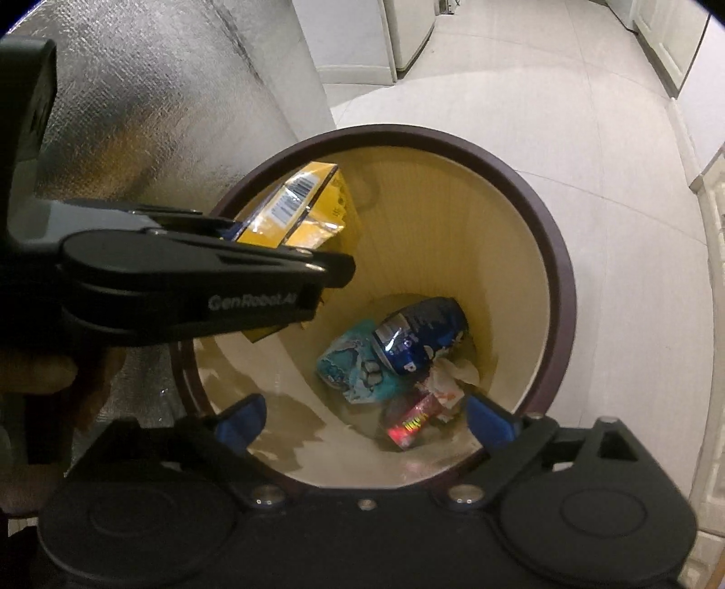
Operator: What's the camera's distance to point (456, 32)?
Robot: It's about 1014 mm away.
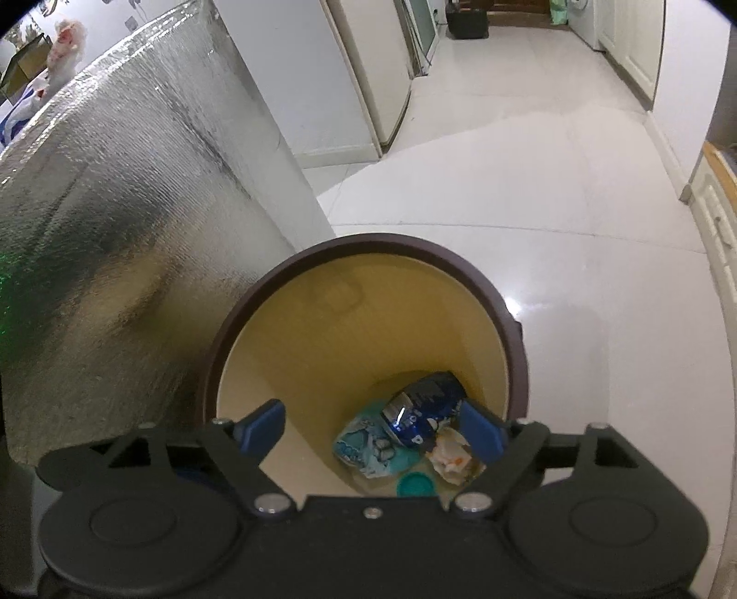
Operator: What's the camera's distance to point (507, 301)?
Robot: It's about 770 mm away.
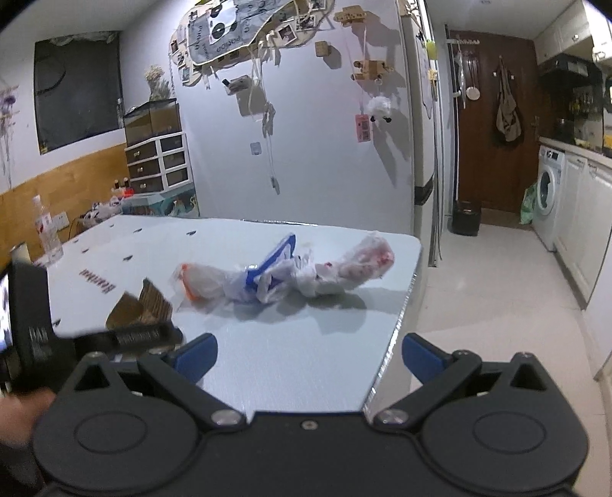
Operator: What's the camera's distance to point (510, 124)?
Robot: It's about 2072 mm away.
